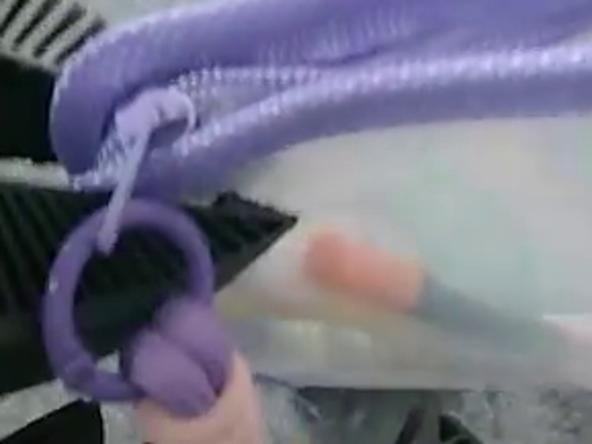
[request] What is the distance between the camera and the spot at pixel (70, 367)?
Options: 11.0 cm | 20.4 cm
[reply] 11.0 cm
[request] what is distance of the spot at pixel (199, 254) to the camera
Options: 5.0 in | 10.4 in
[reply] 5.0 in
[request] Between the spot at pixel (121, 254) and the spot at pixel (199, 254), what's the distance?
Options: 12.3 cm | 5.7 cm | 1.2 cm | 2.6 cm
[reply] 1.2 cm
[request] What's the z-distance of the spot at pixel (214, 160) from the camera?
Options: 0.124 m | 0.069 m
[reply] 0.124 m
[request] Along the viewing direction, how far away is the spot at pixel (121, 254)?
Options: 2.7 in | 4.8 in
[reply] 4.8 in
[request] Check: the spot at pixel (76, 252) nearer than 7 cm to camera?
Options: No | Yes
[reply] No
